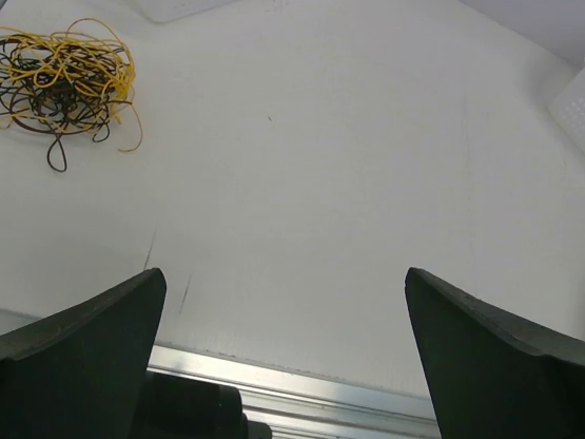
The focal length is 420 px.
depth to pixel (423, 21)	68.8 cm.
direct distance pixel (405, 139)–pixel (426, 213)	10.7 cm.
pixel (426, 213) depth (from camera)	52.8 cm.
